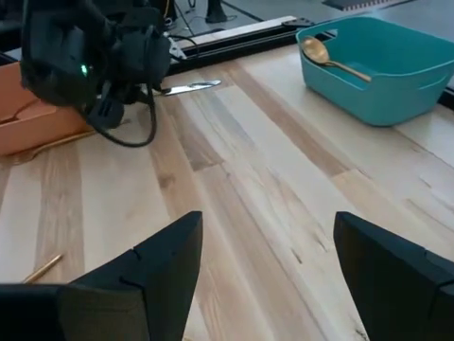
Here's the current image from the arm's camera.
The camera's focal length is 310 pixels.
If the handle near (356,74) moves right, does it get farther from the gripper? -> yes
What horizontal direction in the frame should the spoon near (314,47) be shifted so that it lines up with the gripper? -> left
